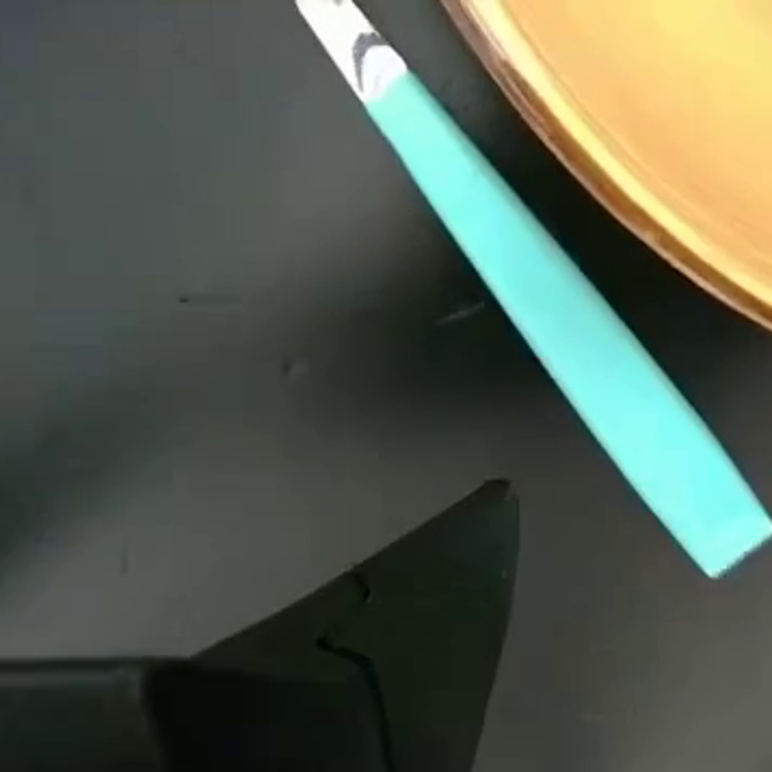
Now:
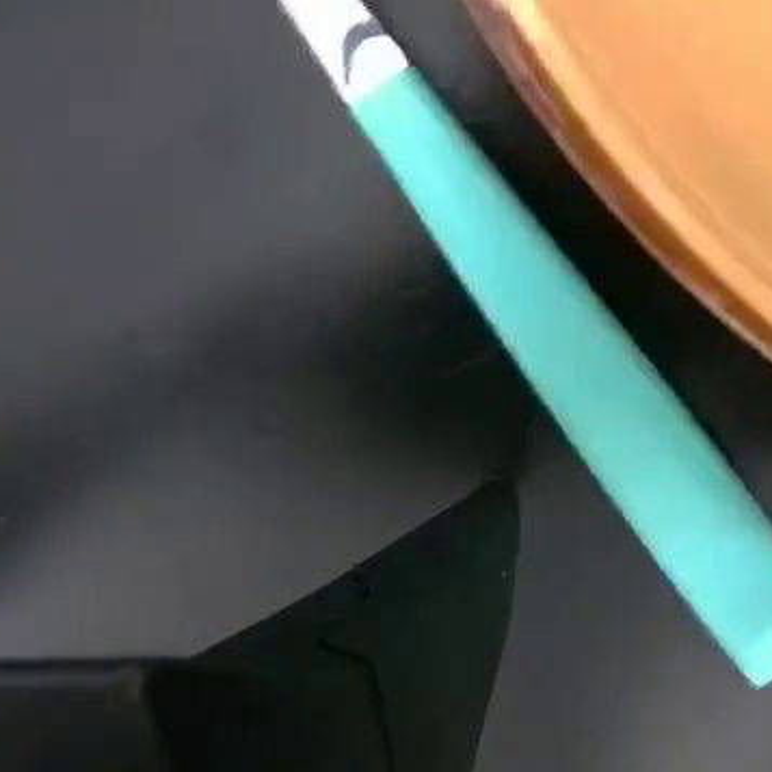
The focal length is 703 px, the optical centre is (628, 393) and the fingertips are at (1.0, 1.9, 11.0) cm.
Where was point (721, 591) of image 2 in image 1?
[679, 496]
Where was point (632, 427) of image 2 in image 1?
[605, 367]
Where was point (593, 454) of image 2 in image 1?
[572, 384]
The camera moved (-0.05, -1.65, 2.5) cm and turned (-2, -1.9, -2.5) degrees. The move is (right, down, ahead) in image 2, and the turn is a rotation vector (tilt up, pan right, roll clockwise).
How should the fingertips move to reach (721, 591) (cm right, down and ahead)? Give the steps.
In image 1: (679, 496)
Lens distortion: small
Without the rotation = (679, 496) rotated by (2, 1.9, 2.5) degrees = (698, 474)
Disparity in y = 474 - 591 = -117 px
Pixels from centre = 474 - 393 = 81 px
Depth = (focal length × move down - pixels from centre × move ahead) / disparity = (703 × (-1.65) - 81 × 2.5) / (-117) = (-1159.95 - 202.5) / (-117) = -1362.45 / (-117) = 11.6 cm
Right of the camera = (x - centre x) × depth / focal length = (721 - 628) × 11.6 / 703 = 1.5 cm
Down from the camera = (y - centre y) × depth / focal length = (591 - 393) × 11.6 / 703 = 3.3 cm
From the fingertips = (right, down, depth) - fingertips = (1.5, 3.3, 11.6) - (1.0, 1.9, 11.0) = (0.5, 1.4, 0.6) cm
Between the fingers? maybe
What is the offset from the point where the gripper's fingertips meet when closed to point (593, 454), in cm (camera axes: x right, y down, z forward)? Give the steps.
In image 1: (572, 384)
Lens distortion: small
Without the rotation = (572, 384) rotated by (2, 1.9, 2.5) degrees = (596, 358)
Disparity in y = 358 - 454 = -96 px
Pixels from centre = 358 - 393 = -35 px
Depth = (focal length × move down - pixels from centre × move ahead) / disparity = (703 × (-1.65) - (-35) × 2.5) / (-96) = (-1159.95 - (-87.5)) / (-96) = -1072.45 / (-96) = 11.2 cm
Right of the camera = (x - centre x) × depth / focal length = (593 - 628) × 11.2 / 703 = -0.6 cm
Down from the camera = (y - centre y) × depth / focal length = (454 - 393) × 11.2 / 703 = 1.0 cm
From the fingertips = (right, down, depth) - fingertips = (-0.6, 1.0, 11.2) - (1.0, 1.9, 11.0) = (-1.6, -0.9, 0.2) cm
Between the fingers? yes
